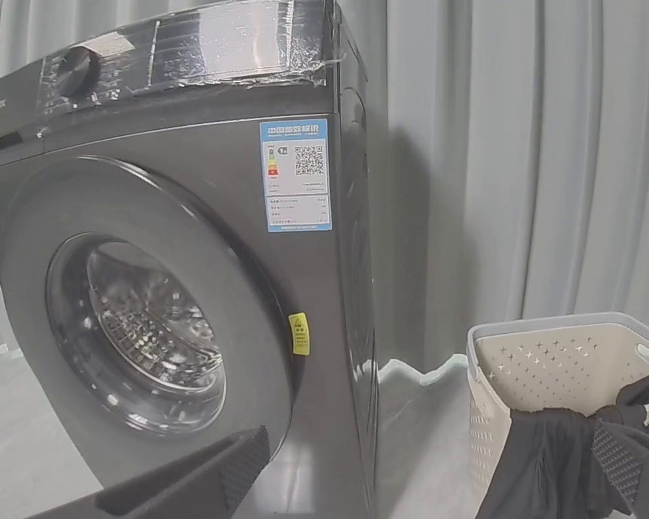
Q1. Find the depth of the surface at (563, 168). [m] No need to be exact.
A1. I'd say 0.76 m.

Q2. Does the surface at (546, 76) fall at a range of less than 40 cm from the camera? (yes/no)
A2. no

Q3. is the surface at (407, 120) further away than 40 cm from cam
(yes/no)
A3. yes

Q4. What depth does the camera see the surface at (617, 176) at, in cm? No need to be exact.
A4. Somewhere near 74 cm.

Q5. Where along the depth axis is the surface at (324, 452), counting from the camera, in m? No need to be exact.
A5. Somewhere near 0.46 m.

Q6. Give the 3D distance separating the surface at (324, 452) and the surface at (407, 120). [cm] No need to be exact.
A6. ~74 cm

